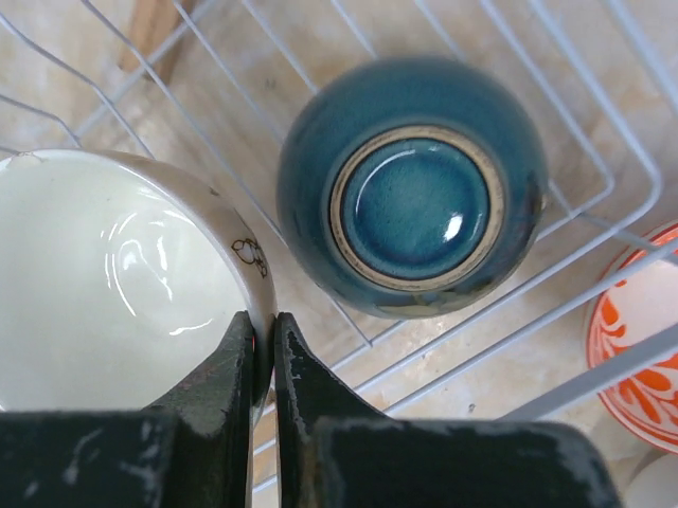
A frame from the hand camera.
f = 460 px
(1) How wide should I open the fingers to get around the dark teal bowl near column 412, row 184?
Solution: 4.1 inches
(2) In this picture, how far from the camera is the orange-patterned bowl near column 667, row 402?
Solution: 8.7 inches
